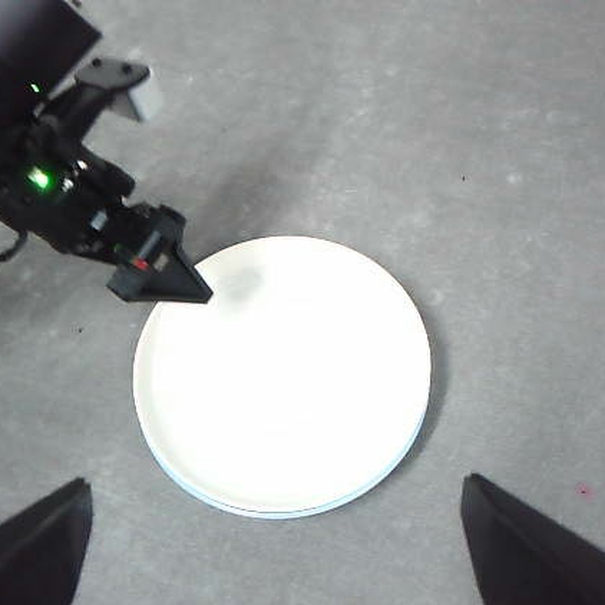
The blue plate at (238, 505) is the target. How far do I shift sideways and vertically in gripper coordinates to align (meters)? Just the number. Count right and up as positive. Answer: [-0.024, -0.168]
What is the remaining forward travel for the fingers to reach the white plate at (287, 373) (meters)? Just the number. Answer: 0.319
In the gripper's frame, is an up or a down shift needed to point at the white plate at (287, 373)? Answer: down
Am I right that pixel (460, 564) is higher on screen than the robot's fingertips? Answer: no
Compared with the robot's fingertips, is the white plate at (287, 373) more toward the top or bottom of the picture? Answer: top
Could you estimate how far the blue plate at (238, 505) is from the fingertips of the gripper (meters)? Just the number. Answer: 0.289
